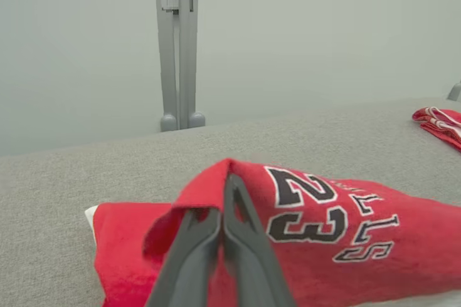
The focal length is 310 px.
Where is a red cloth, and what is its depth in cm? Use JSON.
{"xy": [406, 247], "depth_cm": 13.9}
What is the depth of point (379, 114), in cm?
51.6
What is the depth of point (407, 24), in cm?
79.7
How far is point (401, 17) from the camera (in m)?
0.780
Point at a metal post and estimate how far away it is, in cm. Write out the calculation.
Pixel: (179, 40)
Edges: (158, 42), (197, 40)
Apparent size = √((197 − 158)² + (42 − 40)²) = 39 px
Actual size ≈ 8.0 cm
Distance from the camera = focal length × actual size ÷ apparent size = 310 × 8.0 ÷ 39 = 63.6 cm
